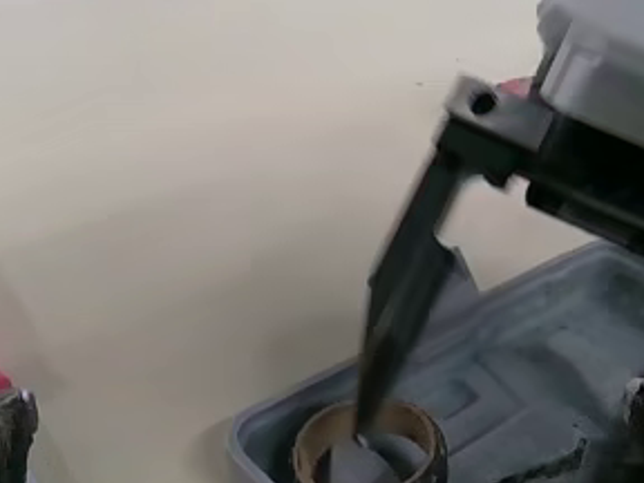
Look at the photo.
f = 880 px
> From the camera's viewpoint, is the spot at pixel (533,318) closer in than the spot at pixel (381,325)?
no
> How far is the spot at pixel (177,394) to the spot at pixel (45,468)?
approx. 1.9 in
> Camera-wise, the spot at pixel (45,468) or the spot at pixel (600,191), which is closer?
the spot at pixel (600,191)
> If you measured from the camera, would the spot at pixel (537,177) or the spot at pixel (177,394) be closer?
the spot at pixel (537,177)
